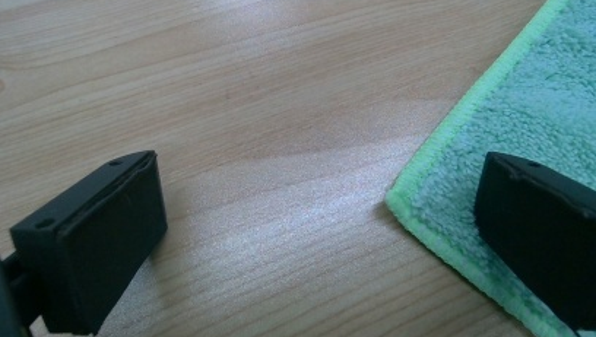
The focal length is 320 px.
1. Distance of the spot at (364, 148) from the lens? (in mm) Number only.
106
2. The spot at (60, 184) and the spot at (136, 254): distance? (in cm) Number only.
4.9
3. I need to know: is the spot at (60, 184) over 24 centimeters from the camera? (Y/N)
N
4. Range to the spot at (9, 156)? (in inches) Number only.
4.1
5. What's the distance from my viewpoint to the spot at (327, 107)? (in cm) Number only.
11.2
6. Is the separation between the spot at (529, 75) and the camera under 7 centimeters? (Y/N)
N
